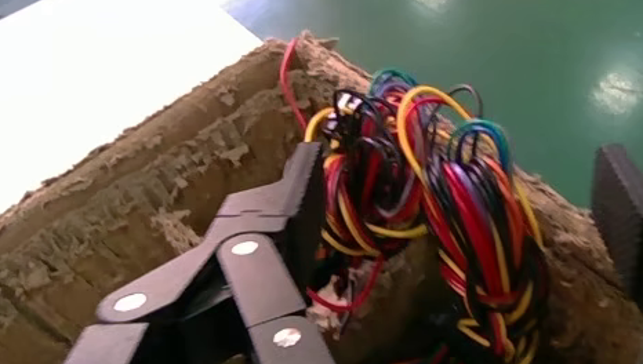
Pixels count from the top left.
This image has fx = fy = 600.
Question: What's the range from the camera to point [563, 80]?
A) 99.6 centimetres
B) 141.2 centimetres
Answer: B)

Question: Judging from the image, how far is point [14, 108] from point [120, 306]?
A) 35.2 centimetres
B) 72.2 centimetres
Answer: B)

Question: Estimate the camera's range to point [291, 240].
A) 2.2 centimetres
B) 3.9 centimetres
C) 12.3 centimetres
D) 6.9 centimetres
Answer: C)

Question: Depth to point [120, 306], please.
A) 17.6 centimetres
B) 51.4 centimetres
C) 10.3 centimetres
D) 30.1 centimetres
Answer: C)

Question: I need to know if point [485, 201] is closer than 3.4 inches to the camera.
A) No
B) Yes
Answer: A)

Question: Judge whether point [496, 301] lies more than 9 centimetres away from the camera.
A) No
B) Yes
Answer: B)

